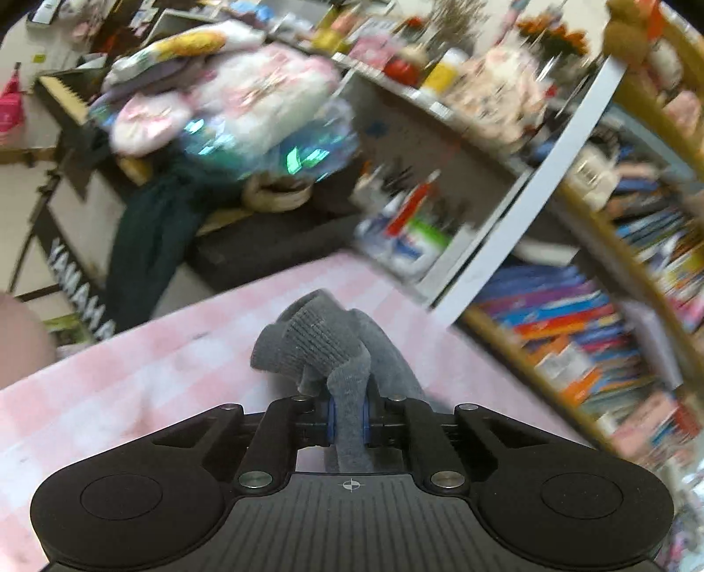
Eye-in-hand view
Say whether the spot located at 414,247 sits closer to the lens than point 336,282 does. No
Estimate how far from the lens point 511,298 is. Looks like 584 mm.
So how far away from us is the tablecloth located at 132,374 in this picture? It's 153 mm away.
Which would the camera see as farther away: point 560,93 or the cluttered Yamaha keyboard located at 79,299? It would be the cluttered Yamaha keyboard located at 79,299.
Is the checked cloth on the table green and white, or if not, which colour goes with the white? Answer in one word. Pink
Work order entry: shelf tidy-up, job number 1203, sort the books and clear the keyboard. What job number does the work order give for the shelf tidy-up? The job number is 1203.
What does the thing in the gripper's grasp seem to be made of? It seems to be made of soft knitted fabric.
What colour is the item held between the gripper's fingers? The item held by the gripper is grey.
